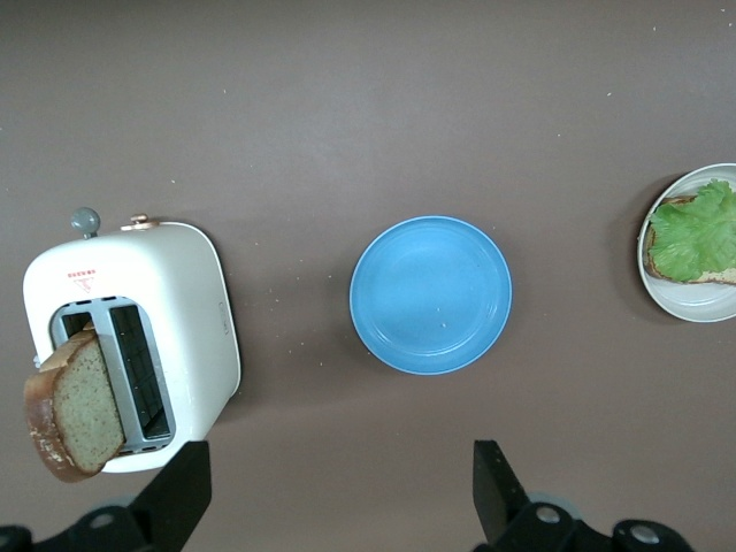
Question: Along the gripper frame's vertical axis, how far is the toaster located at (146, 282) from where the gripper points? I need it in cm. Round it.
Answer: Up: 4 cm

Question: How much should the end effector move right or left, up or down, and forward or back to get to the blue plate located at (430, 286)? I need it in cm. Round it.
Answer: Right: 8 cm; up: 2 cm; forward: 39 cm

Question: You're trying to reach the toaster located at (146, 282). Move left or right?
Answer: Left

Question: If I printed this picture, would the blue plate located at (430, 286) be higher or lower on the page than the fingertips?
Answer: Higher

